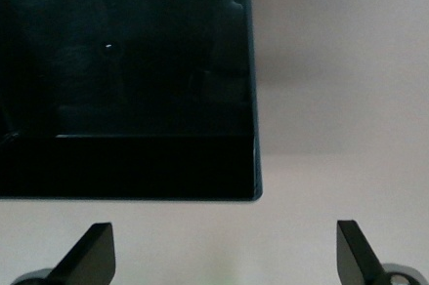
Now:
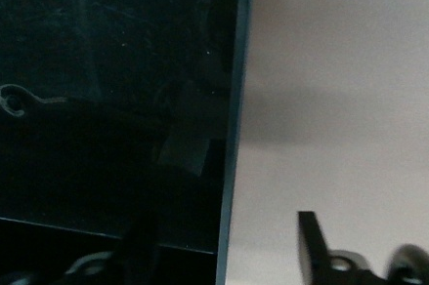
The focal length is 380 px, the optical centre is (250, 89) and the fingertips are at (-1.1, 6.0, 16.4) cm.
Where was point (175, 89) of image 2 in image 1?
[209, 19]
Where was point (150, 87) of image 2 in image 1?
[194, 21]
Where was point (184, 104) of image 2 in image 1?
[216, 27]
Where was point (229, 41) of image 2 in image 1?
out of view
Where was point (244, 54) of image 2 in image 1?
out of view
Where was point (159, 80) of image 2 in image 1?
[200, 15]
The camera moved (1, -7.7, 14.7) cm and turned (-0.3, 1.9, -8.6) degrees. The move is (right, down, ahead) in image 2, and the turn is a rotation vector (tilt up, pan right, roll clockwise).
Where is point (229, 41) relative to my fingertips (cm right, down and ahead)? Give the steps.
Match in image 1: out of view, so can't triangulate
Depth ≈ 19.3 cm
Right of the camera = (x - centre x) · depth / focal length = (229 - 250) · 19.3 / 380 = -1.1 cm
Down from the camera = (y - centre y) · depth / focal length = (41 - 89) · 19.3 / 380 = -2.4 cm
From the fingertips = (right, down, depth) - fingertips = (-1.1, -2.4, 19.3) - (-1.1, 6.0, 16.4) = (0.0, -8.4, 2.9) cm
If I closed now, would that point be between the fingertips? no
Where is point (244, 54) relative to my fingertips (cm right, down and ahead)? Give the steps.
Match in image 1: out of view, so can't triangulate
Depth ≈ 18.7 cm
Right of the camera = (x - centre x) · depth / focal length = (244 - 250) · 18.7 / 380 = -0.3 cm
Down from the camera = (y - centre y) · depth / focal length = (54 - 89) · 18.7 / 380 = -1.7 cm
From the fingertips = (right, down, depth) - fingertips = (-0.3, -1.7, 18.7) - (-1.1, 6.0, 16.4) = (0.8, -7.7, 2.3) cm
If I closed now, would that point be between the fingertips? no
